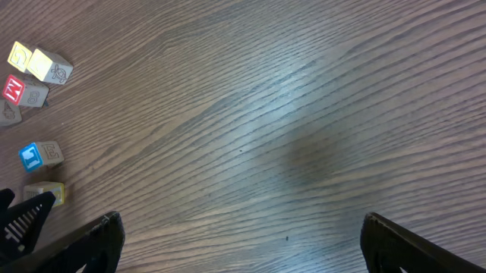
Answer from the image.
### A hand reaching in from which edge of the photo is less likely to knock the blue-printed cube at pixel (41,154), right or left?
right

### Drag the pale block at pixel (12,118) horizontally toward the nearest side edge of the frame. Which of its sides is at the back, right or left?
right

